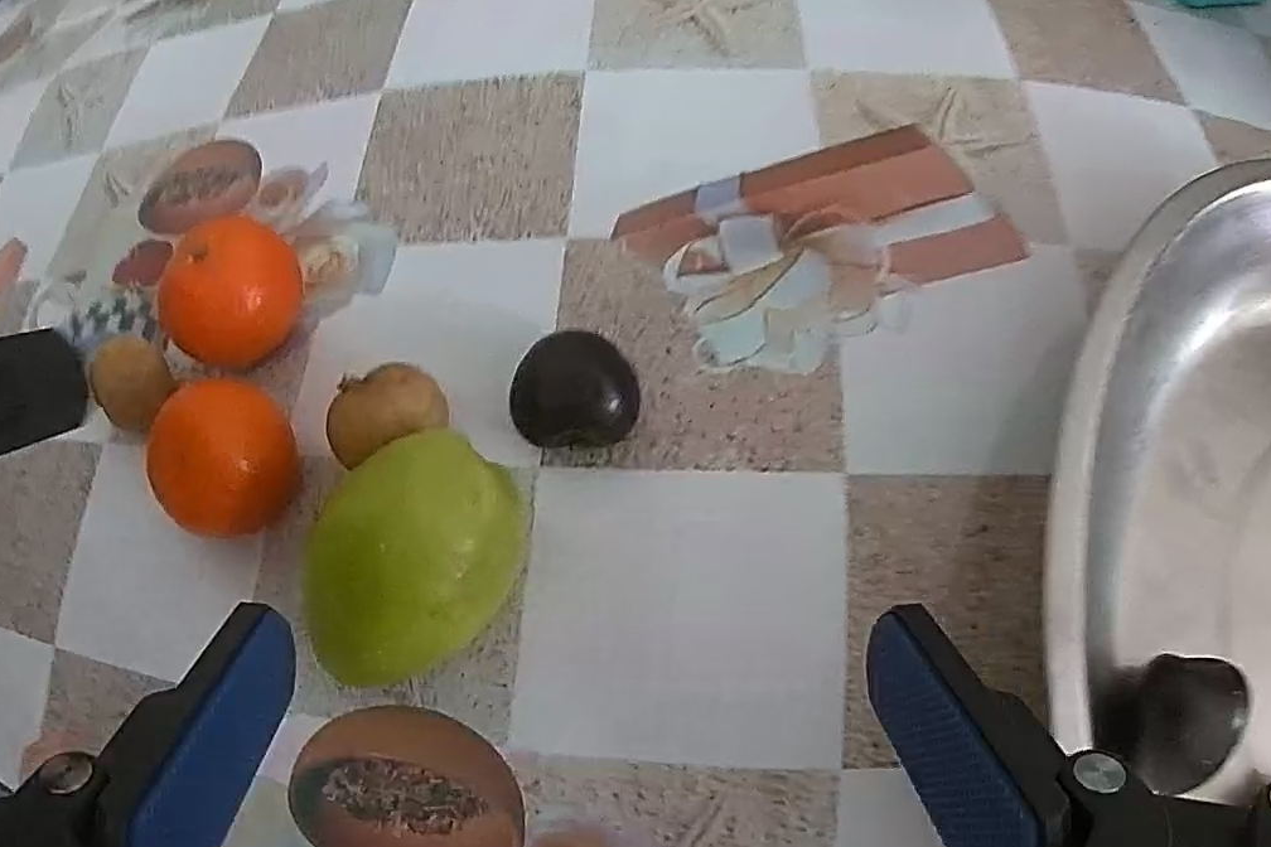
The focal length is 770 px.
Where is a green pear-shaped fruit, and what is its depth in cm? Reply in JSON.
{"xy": [414, 556], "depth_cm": 13.1}
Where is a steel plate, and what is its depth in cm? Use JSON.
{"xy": [1206, 465], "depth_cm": 13.6}
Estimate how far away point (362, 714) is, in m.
0.15
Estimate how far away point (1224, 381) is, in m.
0.14
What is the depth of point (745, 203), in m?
0.19
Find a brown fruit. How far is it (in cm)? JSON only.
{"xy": [392, 402], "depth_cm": 15.7}
